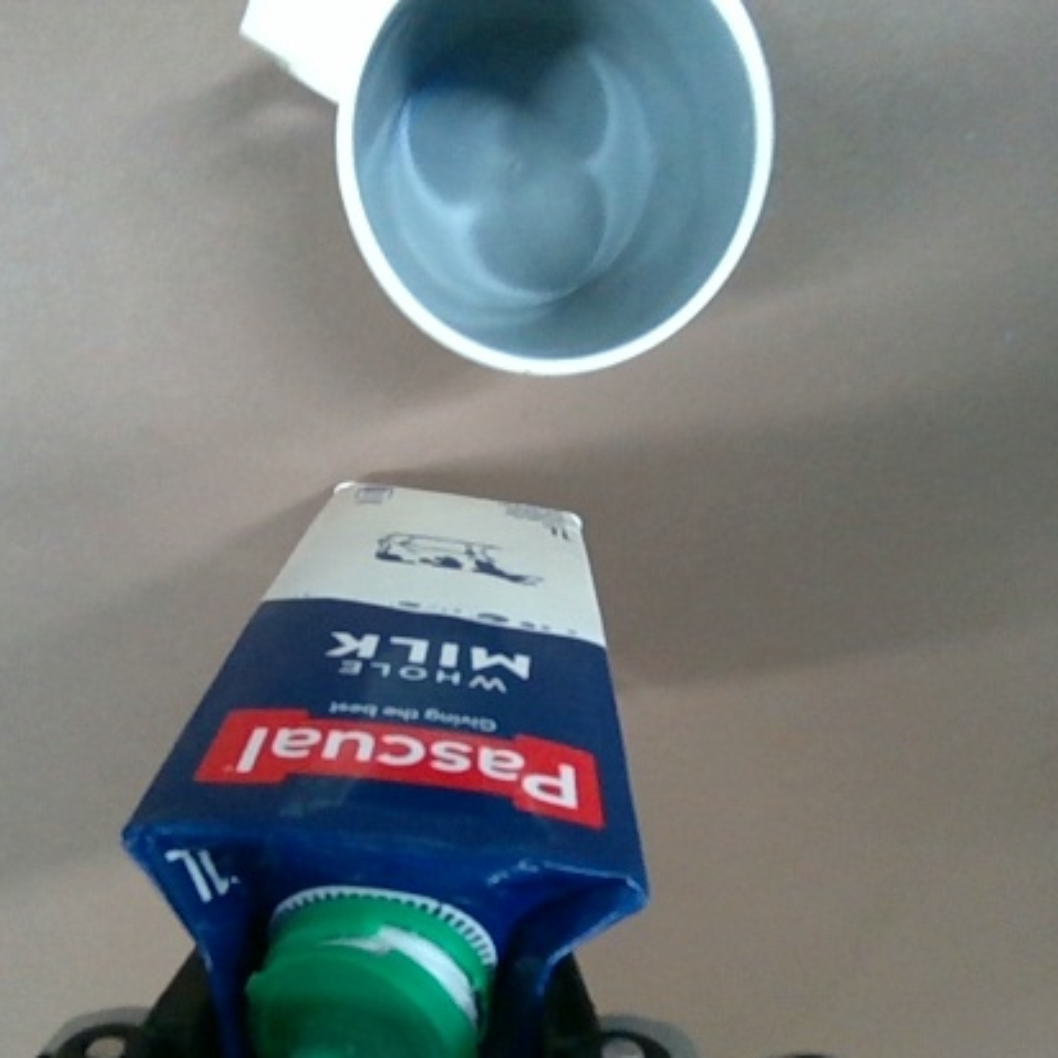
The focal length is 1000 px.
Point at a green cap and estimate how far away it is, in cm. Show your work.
Position in the image: (371, 987)
Opposite edges: (251, 1040), (477, 1033)
Apparent size = sqrt((477 - 251)**2 + (1040 - 1033)**2) = 226 px
Real size ~ 2.9 cm
Depth = focal length * real size / apparent size = 1000 * 2.9 / 226 = 12.8 cm
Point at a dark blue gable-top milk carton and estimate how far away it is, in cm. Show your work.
Position in the image: (381, 828)
Opposite edges: (138, 816), (642, 864)
Apparent size = sqrt((642 - 138)**2 + (864 - 816)**2) = 506 px
Real size ~ 6.3 cm
Depth = focal length * real size / apparent size = 1000 * 6.3 / 506 = 12.5 cm
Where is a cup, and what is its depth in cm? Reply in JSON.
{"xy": [558, 160], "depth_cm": 27.3}
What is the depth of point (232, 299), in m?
0.289
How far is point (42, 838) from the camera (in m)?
0.365
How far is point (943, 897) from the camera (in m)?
0.374
